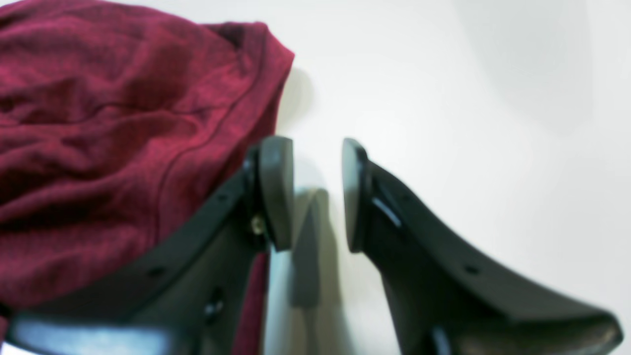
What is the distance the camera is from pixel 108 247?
0.114m

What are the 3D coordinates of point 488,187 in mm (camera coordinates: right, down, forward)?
(93, 5, 145)

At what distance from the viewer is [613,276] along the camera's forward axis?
0.129m

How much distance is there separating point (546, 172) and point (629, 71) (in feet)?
0.440

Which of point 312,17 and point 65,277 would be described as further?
point 312,17

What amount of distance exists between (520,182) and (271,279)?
0.142m

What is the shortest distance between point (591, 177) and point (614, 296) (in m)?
0.065

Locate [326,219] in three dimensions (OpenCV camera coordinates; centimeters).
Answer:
(0.5, 2.0, 13.2)

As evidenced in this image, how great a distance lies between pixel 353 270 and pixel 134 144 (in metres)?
0.120

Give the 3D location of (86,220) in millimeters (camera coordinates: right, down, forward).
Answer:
(-102, 19, 118)

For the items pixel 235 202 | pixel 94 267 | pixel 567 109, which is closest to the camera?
pixel 235 202

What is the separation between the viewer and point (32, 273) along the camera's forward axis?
0.106 m

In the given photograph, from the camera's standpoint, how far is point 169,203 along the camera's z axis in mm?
118

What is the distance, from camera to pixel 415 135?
0.156 m

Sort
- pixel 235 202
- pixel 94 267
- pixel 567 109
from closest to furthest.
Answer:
1. pixel 235 202
2. pixel 94 267
3. pixel 567 109

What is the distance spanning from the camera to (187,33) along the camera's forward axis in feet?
0.485

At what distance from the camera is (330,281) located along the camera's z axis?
0.120 m

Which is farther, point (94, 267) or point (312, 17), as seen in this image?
point (312, 17)

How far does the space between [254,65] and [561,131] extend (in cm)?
19.0

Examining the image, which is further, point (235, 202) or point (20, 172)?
point (20, 172)

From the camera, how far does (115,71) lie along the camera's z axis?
0.139 m

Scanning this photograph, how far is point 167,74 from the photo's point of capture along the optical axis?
0.463 feet

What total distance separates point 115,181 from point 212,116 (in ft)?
0.170
